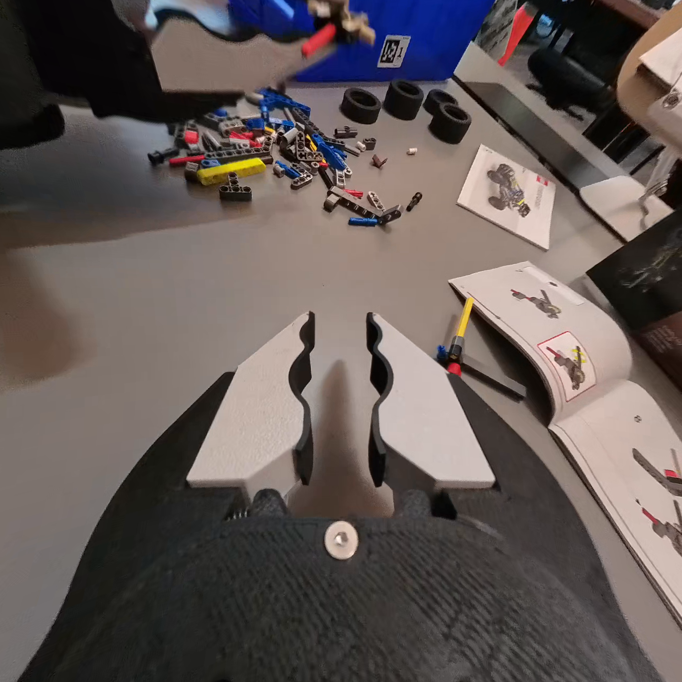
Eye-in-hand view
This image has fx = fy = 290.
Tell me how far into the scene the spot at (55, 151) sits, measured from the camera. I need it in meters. 0.199 meters
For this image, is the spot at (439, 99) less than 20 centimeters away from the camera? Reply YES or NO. NO
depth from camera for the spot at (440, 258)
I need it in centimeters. 24.8 centimeters
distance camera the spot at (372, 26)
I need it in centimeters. 31.0 centimeters
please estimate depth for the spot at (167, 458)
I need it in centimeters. 6.7 centimeters
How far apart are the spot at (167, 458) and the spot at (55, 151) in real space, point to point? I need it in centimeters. 26.1 centimeters
